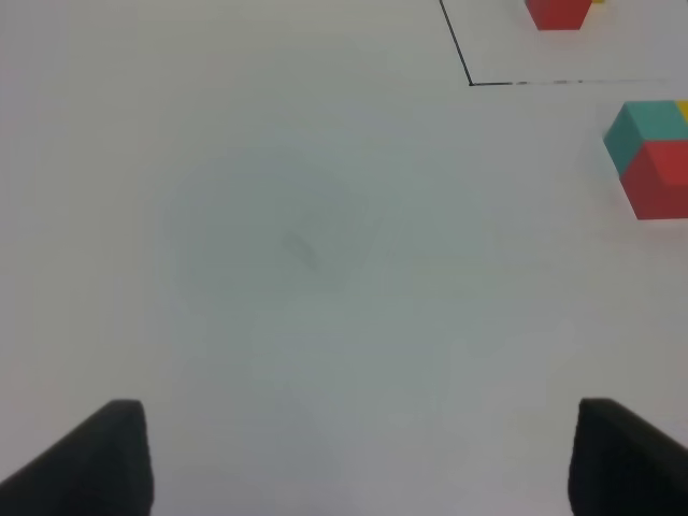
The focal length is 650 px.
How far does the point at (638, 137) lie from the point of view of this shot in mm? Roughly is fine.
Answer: Approximately 447 millimeters.
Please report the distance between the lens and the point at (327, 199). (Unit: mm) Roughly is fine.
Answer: Approximately 439 millimeters.
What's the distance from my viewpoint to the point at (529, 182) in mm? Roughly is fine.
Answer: Approximately 458 millimeters.
